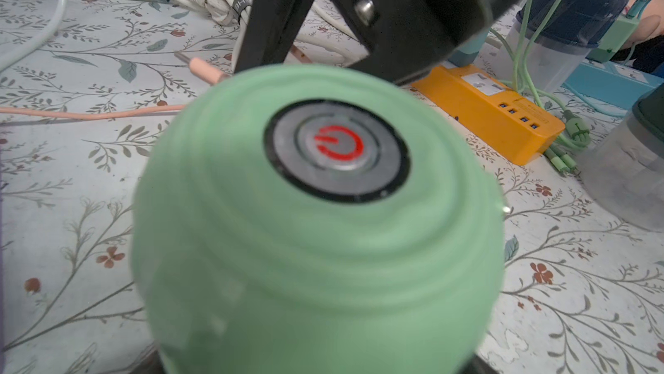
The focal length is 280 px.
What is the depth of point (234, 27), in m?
0.332
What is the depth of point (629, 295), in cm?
17.4
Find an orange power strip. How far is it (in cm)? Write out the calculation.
Pixel: (489, 108)
Edge pixels: (471, 131), (503, 85)
Apparent size = √((503 - 471)² + (131 - 85)²) = 56 px
True size ≈ 5.3 cm
Depth = focal length × true size / apparent size = 280 × 5.3 / 56 = 26.5 cm
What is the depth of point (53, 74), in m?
0.233
